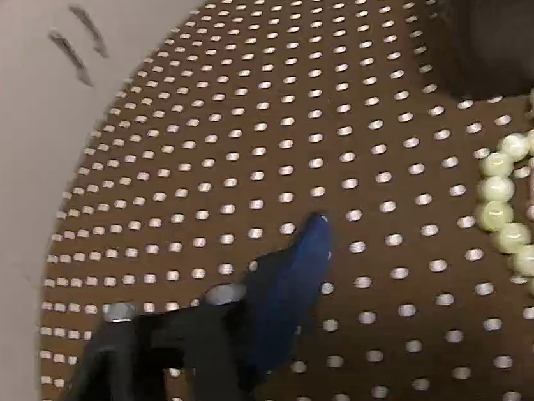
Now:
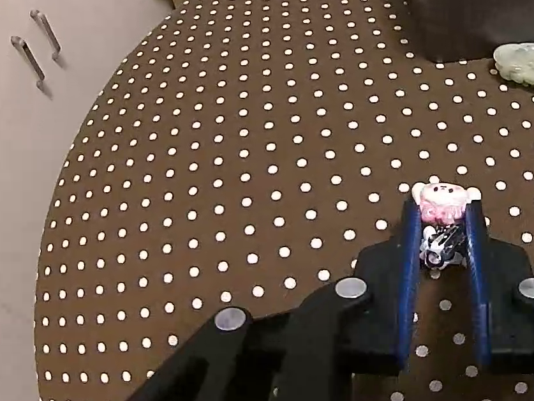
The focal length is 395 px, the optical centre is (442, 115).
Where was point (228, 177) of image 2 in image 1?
[210, 237]
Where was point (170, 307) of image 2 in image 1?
hidden
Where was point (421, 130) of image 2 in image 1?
[431, 196]
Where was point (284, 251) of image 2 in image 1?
hidden
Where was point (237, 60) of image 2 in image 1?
[235, 87]
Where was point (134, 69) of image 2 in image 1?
[134, 92]
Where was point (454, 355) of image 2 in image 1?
out of view
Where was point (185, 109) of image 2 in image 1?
[176, 146]
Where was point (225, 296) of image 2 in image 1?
hidden
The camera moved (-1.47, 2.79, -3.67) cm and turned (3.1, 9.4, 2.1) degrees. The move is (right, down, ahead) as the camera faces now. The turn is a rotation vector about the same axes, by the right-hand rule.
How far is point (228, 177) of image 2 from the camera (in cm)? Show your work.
In image 1: (210, 237)
Lens distortion: too large to triangulate
Depth ≈ 13.6 cm
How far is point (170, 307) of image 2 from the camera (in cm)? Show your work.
In image 1: hidden, so can't triangulate
Depth ≈ 9.8 cm
